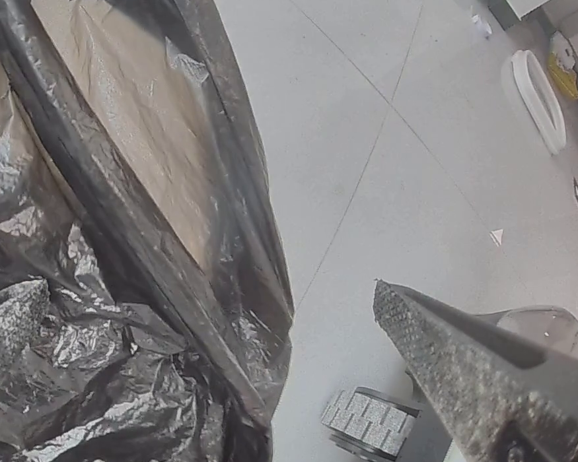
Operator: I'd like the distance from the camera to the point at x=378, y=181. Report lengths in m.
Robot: 0.617 metres.
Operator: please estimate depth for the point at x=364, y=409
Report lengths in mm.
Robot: 423 millimetres.
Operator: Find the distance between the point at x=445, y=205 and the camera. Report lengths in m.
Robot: 0.746 metres.
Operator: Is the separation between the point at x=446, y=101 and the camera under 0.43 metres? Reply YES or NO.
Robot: NO.
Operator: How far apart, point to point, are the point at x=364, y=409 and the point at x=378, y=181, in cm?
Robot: 36.2 centimetres.
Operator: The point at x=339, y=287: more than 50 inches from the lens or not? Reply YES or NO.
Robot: NO.
